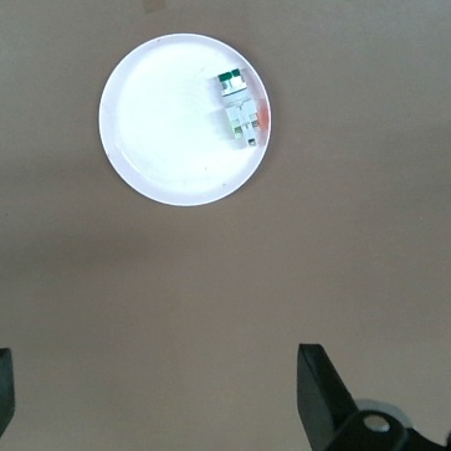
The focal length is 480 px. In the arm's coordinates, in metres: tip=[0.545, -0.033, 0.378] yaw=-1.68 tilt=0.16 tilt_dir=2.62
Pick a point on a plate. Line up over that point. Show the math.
Plate: pixel (169, 143)
Going straight down, the gripper lands at: (201, 151)
Error right in the picture ≈ -0.034 m
Error up in the picture ≈ 0.009 m
Picture right, in the arm's axes = (cos(yaw), sin(yaw)) = (cos(-1.68), sin(-1.68)) = (-0.109, -0.994)
Picture up, in the arm's axes = (-sin(yaw), cos(yaw)) = (0.994, -0.109)
Move = error right × picture right + error up × picture up = -0.034 × (-0.109, -0.994) + 0.009 × (0.994, -0.109) = (0.013, 0.033) m
Target = tip + move = (0.545, -0.033) + (0.013, 0.033) = (0.558, 0.000) m
Distance to move = √(0.013² + 0.033²) = 0.035 m
Already lined up (within 0.02 m)? 0.035 ≥ 0.02, so no
